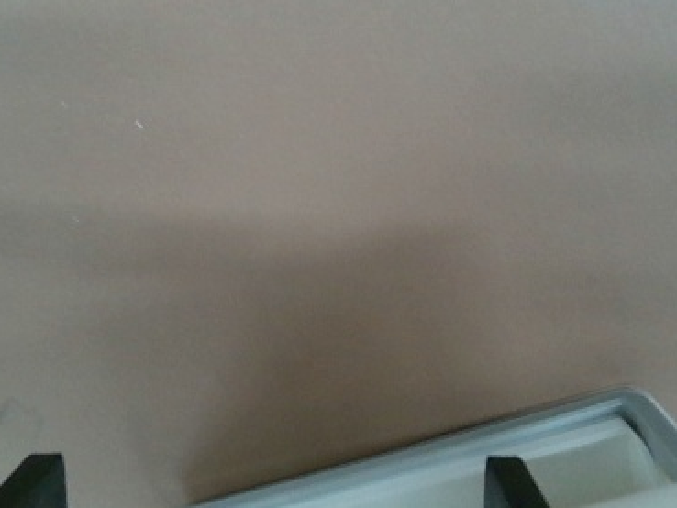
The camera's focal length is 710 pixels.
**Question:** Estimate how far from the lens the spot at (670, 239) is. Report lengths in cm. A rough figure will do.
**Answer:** 36 centimeters

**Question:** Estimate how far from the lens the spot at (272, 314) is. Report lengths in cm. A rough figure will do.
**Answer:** 37 centimeters

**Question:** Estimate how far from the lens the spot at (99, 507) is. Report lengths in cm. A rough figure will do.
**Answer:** 42 centimeters

